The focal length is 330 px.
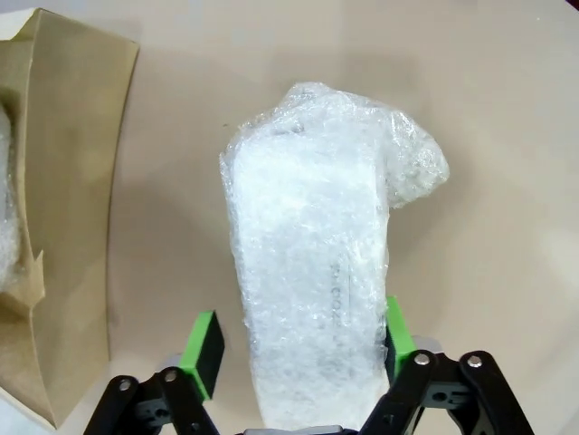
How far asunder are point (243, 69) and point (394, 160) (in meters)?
0.102

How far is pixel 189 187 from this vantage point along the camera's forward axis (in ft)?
0.602

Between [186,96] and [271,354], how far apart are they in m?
0.141

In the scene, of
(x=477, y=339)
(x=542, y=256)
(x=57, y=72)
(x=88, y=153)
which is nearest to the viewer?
(x=57, y=72)

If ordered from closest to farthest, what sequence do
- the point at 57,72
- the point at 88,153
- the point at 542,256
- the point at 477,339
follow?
1. the point at 57,72
2. the point at 88,153
3. the point at 542,256
4. the point at 477,339

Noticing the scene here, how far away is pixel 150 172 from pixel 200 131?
4.0cm

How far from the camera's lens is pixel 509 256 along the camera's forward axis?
18.1 centimetres

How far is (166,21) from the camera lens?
0.514ft

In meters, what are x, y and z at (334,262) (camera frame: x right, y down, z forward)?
(0.013, 0.013, 0.105)

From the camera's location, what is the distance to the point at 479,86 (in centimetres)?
15.5

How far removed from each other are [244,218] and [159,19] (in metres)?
0.144

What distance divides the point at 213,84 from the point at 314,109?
0.293ft

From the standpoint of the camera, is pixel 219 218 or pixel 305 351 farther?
pixel 219 218

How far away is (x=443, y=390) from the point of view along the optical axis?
87 mm

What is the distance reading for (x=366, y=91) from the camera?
6.38 inches

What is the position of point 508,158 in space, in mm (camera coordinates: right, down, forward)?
(129, -39, 164)

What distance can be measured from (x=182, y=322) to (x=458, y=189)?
0.195m

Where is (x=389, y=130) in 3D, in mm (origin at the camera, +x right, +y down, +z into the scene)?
(33, -32, 107)

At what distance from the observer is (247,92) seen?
0.547ft

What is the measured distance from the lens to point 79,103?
0.128m

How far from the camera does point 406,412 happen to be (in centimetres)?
7.3

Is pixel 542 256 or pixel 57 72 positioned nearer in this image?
pixel 57 72

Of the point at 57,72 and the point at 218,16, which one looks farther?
the point at 218,16
